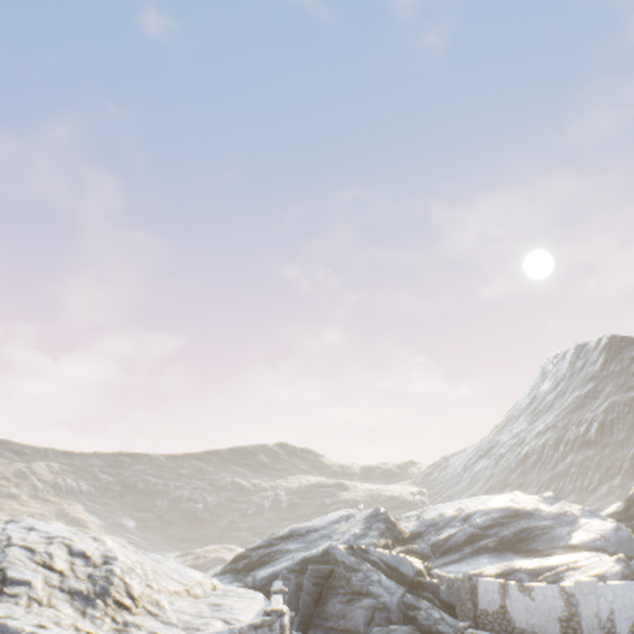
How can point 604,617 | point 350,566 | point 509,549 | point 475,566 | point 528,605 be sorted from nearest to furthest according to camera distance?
1. point 604,617
2. point 528,605
3. point 350,566
4. point 475,566
5. point 509,549

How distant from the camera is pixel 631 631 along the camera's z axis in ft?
60.5

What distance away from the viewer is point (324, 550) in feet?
89.5

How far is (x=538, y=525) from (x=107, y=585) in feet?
85.8

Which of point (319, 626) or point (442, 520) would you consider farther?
point (442, 520)

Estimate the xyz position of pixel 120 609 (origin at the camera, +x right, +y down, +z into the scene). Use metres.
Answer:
(-7.22, 11.12, 20.31)

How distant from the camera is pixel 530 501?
3750 cm

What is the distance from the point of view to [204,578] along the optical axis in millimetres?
29547

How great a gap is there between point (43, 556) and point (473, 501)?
96.1 feet

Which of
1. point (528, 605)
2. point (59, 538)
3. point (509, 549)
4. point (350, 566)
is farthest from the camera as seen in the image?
point (509, 549)

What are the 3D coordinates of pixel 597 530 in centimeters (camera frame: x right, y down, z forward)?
(1788, 1380, 3228)

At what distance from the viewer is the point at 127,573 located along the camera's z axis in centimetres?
2271

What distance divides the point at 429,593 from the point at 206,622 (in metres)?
10.9

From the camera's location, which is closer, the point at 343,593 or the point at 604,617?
the point at 604,617

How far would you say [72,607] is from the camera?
19.4m

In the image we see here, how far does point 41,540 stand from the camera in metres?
23.9

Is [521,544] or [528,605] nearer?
[528,605]

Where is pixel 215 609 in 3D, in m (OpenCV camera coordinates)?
(-4.24, 12.69, 22.85)

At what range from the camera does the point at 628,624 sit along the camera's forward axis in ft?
60.7

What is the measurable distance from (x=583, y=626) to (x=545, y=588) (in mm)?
1935

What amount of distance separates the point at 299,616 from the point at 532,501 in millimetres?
20666

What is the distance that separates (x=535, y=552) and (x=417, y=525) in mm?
8541

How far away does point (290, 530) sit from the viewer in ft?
117
